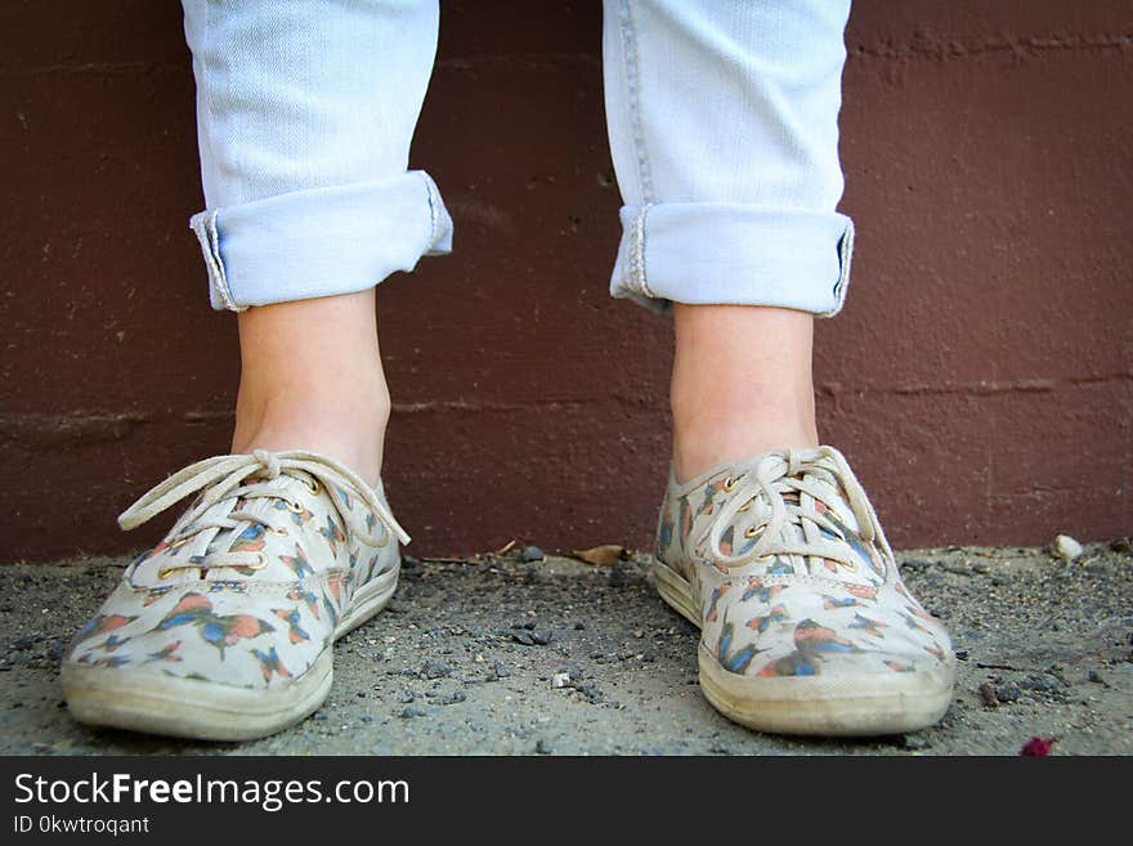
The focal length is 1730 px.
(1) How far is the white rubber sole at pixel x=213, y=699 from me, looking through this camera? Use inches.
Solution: About 26.1 in
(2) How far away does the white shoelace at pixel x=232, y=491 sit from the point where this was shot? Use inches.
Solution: About 29.7 in
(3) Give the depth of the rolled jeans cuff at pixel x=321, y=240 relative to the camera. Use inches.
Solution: About 30.2 in
